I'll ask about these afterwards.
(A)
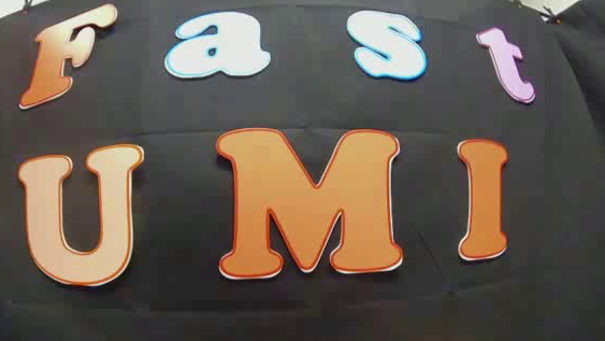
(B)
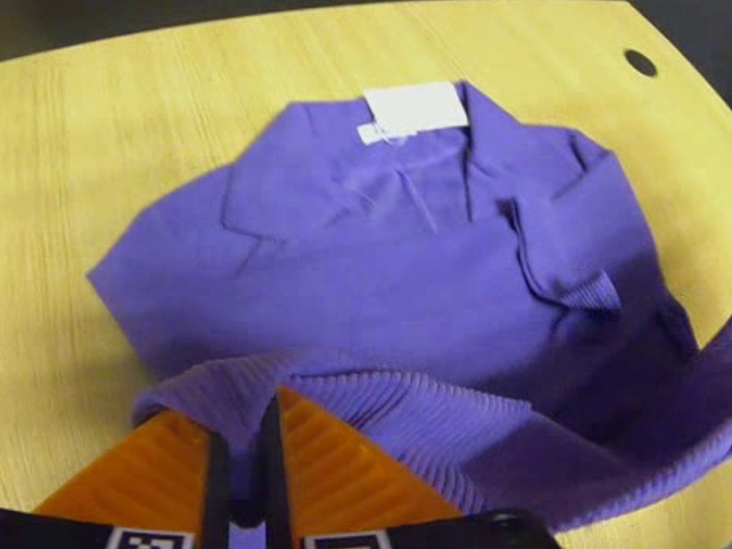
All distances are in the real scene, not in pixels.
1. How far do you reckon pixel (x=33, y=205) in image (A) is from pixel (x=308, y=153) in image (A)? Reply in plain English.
Looks like 623 mm.
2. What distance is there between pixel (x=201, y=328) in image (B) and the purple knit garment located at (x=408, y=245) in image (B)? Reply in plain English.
About 160 mm, straight-line.
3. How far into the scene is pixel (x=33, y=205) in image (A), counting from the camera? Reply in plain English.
The camera is 588 mm from pixel (x=33, y=205) in image (A).
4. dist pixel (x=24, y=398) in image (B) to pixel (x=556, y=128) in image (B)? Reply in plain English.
513 mm or so.
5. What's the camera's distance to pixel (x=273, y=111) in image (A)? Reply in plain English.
It's roughly 727 mm from the lens.
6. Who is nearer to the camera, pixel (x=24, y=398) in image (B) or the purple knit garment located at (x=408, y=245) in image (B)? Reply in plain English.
Pretty sure it's pixel (x=24, y=398) in image (B).
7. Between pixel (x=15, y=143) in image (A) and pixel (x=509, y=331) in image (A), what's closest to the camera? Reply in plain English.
Pixel (x=15, y=143) in image (A) is closer.
